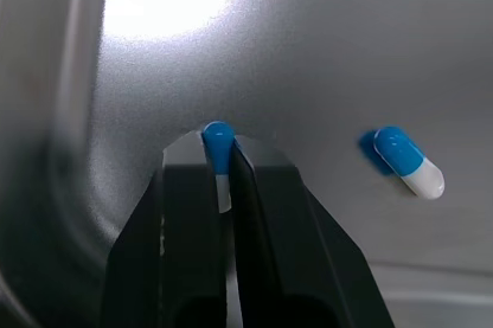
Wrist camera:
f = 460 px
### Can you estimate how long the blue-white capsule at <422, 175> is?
I make the blue-white capsule at <422, 175> about 0.021 meters.

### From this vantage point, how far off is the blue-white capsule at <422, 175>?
Close to 0.107 meters.

